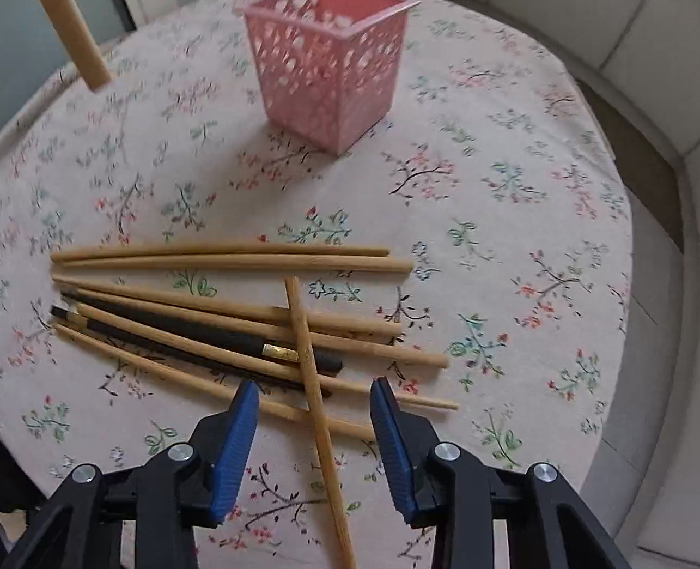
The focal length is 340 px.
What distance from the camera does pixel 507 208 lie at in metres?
0.220

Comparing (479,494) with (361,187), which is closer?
(479,494)

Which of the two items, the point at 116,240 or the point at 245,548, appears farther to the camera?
the point at 116,240

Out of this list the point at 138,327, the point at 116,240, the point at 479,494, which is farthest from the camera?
the point at 116,240

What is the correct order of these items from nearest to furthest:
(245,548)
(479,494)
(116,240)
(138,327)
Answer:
(479,494), (245,548), (138,327), (116,240)

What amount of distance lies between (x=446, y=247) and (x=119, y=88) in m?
0.348

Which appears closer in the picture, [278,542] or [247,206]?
[278,542]

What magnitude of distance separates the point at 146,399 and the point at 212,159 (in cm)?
16.7

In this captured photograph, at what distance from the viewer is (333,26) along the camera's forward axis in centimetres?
18.4

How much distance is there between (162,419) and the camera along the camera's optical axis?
0.157m

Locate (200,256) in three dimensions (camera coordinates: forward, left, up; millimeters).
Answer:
(185, 89, 17)

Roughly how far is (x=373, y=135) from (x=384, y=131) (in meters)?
0.010

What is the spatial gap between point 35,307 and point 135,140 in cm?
15.7

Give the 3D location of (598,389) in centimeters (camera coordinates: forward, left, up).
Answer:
(18.3, -18.1, -7.0)

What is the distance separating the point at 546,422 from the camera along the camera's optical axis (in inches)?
6.87

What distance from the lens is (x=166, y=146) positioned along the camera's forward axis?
216mm

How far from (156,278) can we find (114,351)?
0.175 feet

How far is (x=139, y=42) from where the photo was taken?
27.4 centimetres

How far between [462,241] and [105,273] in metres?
0.236

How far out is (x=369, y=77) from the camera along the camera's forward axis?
0.173m

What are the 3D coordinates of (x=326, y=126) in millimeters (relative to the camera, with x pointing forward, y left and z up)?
(200, 13, 102)

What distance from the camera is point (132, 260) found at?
0.181 m

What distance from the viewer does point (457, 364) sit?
183 millimetres
